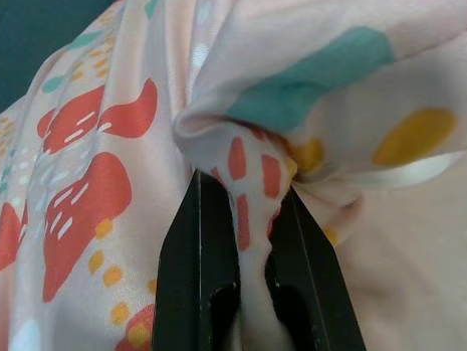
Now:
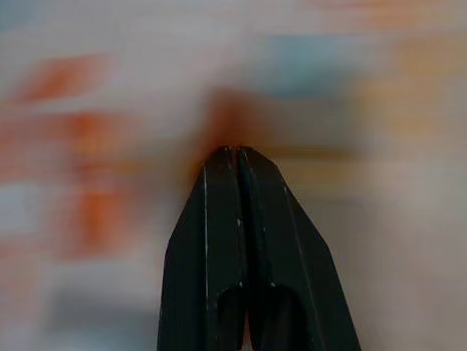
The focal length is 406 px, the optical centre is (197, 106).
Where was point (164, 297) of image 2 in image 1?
on the gripper
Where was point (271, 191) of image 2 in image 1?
on the gripper
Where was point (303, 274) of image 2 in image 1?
on the gripper
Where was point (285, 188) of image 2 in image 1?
on the gripper
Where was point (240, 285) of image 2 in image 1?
on the gripper
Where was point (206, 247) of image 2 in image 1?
on the gripper
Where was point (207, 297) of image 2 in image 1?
on the gripper
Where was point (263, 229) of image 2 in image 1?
on the gripper
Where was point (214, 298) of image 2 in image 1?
on the gripper
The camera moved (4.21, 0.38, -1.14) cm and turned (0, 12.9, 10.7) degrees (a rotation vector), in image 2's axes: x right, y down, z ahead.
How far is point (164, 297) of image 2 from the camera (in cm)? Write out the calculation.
Same point in image 1: it moves with the camera, so can't triangulate
Depth ~ 6.5 cm
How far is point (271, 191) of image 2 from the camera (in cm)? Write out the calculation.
Same point in image 1: it moves with the camera, so can't triangulate
Depth ~ 8.0 cm
